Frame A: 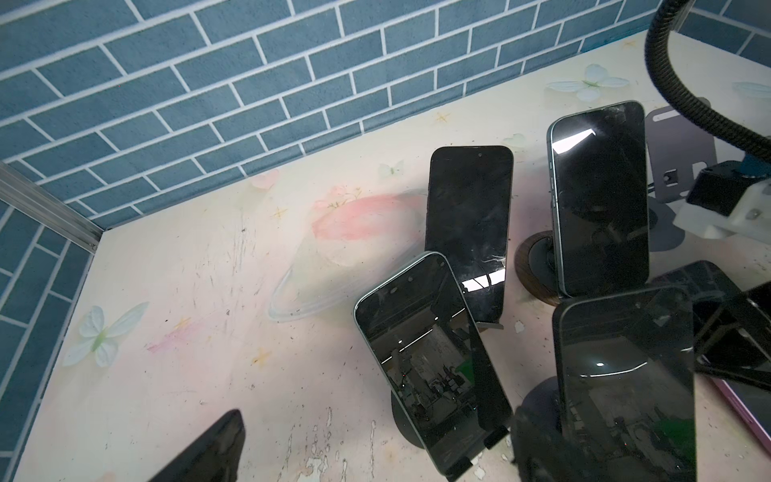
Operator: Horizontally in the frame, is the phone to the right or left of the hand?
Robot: Right.
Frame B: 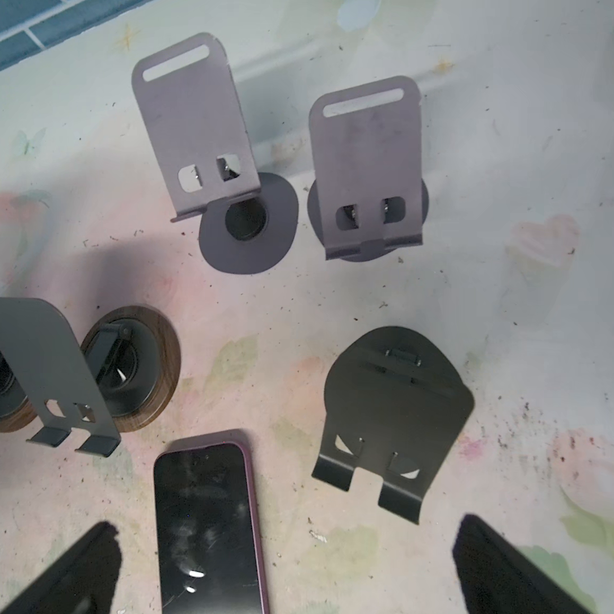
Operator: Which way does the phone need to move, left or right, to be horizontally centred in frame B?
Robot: Right.
